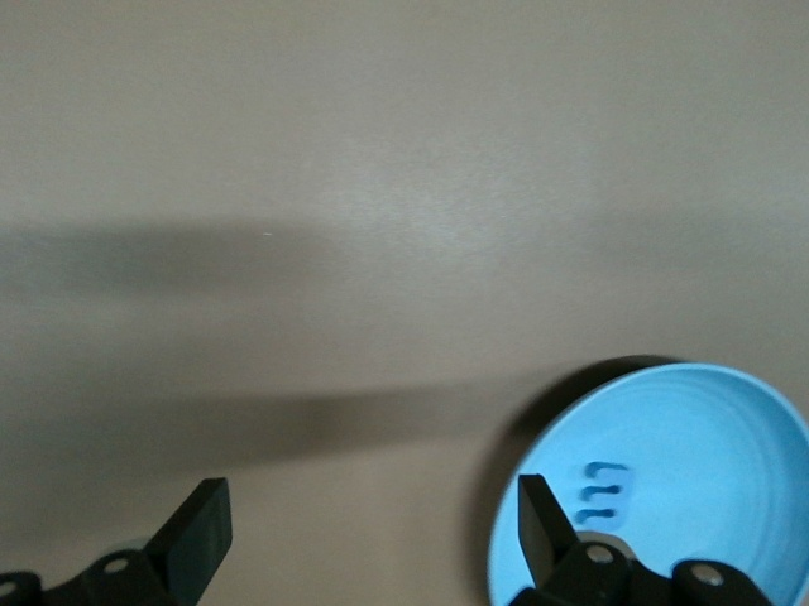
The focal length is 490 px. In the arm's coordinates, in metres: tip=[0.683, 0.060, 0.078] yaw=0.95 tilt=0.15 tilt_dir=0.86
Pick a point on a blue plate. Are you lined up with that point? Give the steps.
Blue plate: at (708, 442)
Going straight down, the gripper lands at: (359, 405)
Error right in the picture ≈ 0.195 m
Error up in the picture ≈ -0.034 m
Picture right, in the arm's axes = (cos(yaw), sin(yaw)) = (cos(0.95), sin(0.95)) = (0.582, 0.813)
Picture up, in the arm's axes = (-sin(yaw), cos(yaw)) = (-0.813, 0.582)
Move = error right · picture right + error up · picture up = 0.195 · (0.582, 0.813) + (-0.034) · (-0.813, 0.582) = (0.141, 0.139) m
New position = tip + move = (0.683, 0.060) + (0.141, 0.139) = (0.824, 0.199) m
Length of the move = √(0.141² + 0.139²) = 0.198 m
Lined up (within 0.02 m)? 0.198 ≥ 0.02, so no
